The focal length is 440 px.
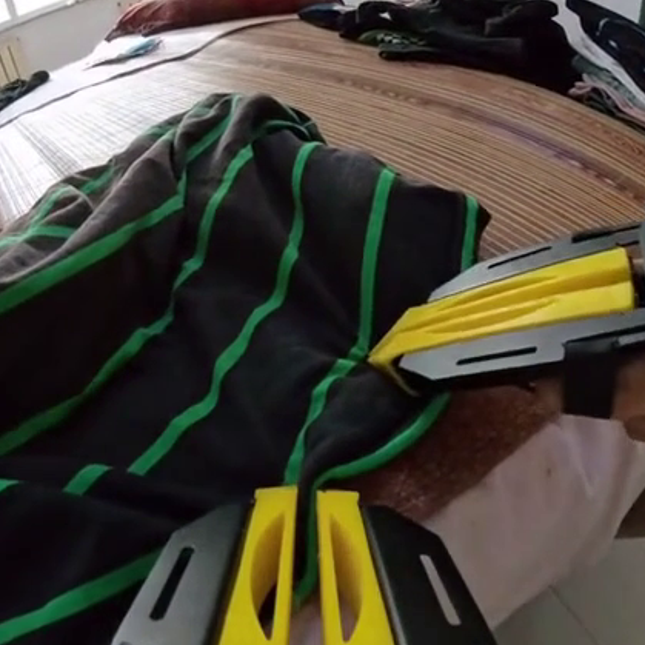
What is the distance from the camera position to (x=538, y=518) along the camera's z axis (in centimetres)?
23.7

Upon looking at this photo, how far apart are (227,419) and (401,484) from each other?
0.332 feet

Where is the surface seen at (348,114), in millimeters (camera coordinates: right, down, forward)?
(39, -309, 639)

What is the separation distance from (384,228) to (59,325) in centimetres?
21.0

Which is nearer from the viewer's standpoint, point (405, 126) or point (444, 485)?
point (444, 485)

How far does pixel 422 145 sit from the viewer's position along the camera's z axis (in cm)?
55.0

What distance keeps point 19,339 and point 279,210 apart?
0.655 ft

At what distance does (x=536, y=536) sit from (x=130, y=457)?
0.831 ft

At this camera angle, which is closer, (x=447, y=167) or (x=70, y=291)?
(x=70, y=291)

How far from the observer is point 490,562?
22.1cm

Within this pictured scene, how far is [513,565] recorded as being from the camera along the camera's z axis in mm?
232

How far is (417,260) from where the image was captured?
29.1 centimetres

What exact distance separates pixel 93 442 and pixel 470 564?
22.8cm

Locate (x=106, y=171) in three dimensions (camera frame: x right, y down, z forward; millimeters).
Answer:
(-193, -155, 389)

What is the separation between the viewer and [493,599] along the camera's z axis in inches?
9.08

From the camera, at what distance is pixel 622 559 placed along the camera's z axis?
80.4 centimetres

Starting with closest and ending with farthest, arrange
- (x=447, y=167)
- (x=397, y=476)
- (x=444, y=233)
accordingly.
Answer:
(x=397, y=476) < (x=444, y=233) < (x=447, y=167)

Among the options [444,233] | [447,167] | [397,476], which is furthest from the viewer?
[447,167]

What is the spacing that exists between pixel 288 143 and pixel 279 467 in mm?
266

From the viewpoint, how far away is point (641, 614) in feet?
2.290

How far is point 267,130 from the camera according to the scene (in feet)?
1.251

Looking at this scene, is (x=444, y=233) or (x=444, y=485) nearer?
(x=444, y=485)

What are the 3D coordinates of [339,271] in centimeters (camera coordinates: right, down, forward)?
(1.1, -3.4, 30.0)
